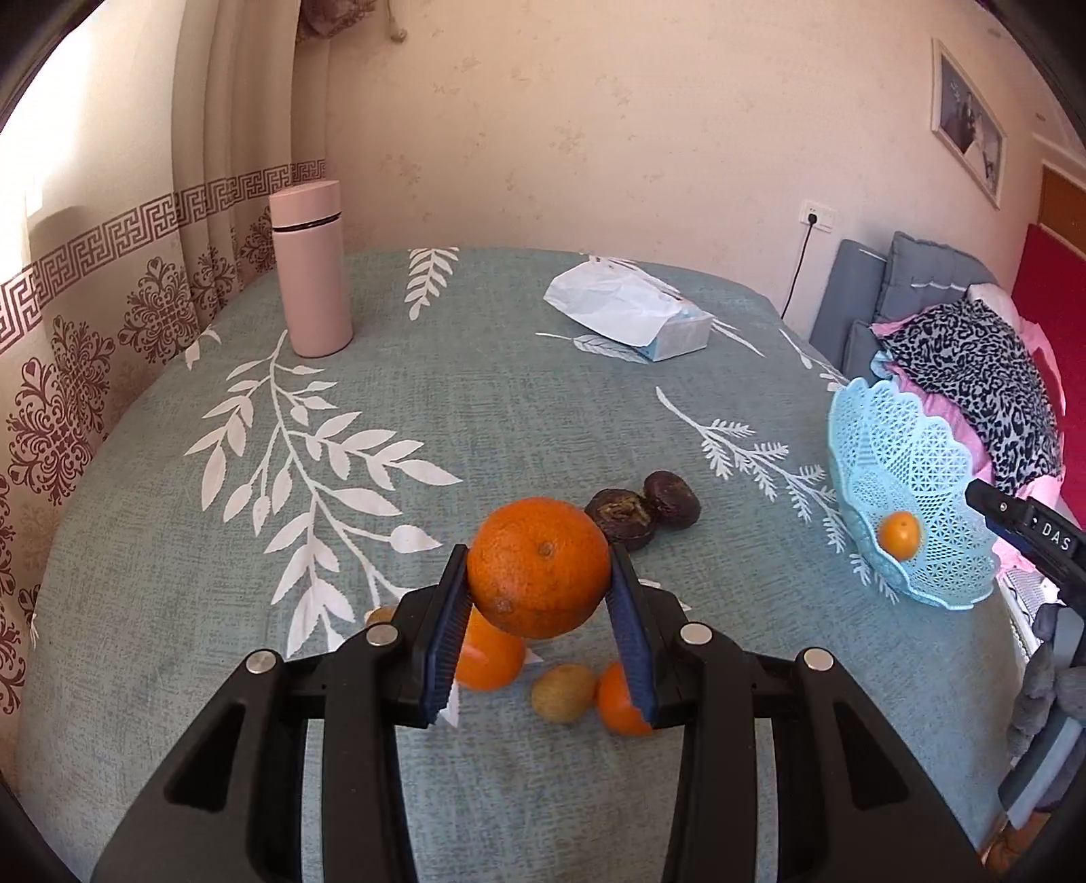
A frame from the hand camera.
Operator: Swiping on a touchscreen showing this image from the large rough orange located at (537, 559) straight over to the pink flask, would the swipe go left or right?
Robot: left
Operator: Suppose a light puff of air blows the pink flask slightly toward the camera's right. Do the pink flask and the large rough orange located at (537, 559) end up further apart or closer together?
Robot: closer together
Operator: If a list named the pink flask as the compact one and the brown fruit located at (563, 694) as the bulky one, would the list contain an error?
Robot: yes
Operator: Which one is the better candidate to be covered up by placing the other over it, the brown fruit located at (563, 694) or the pink flask?
Robot: the brown fruit
Operator: Moving straight at a fixed speed, which of the brown fruit located at (563, 694) or the pink flask would take the camera fewer seconds to touch?
Robot: the brown fruit
Operator: In pixel coordinates with the origin at the top-left and y increasing downward, which has the smaller y value: the large rough orange located at (537, 559) or the pink flask?
Robot: the pink flask
